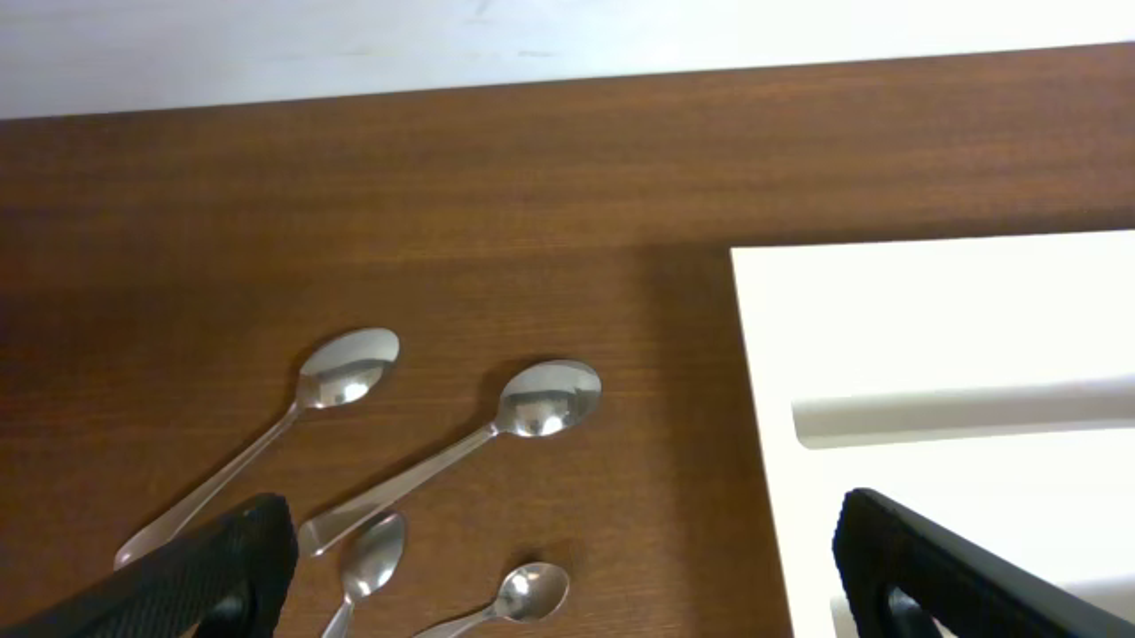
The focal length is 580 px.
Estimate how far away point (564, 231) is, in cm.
38.8
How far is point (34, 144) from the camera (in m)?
0.420
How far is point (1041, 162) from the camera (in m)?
0.407
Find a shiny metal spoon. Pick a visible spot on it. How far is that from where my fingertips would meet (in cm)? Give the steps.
Where the fingertips would meet: pixel (563, 523), depth ≈ 9.5 cm
Shiny metal spoon: pixel (373, 557), depth ≈ 30.4 cm
Forward = object depth - fingertip depth = 30.4 - 9.5 = 20.9 cm
Right of the fingertips ≈ -10.3 cm
Down from the fingertips ≈ 9.2 cm
Straight-line distance = √(forward² + right² + down²) = √(20.9² + (-10.3)² + 9.2²) = 25.1 cm
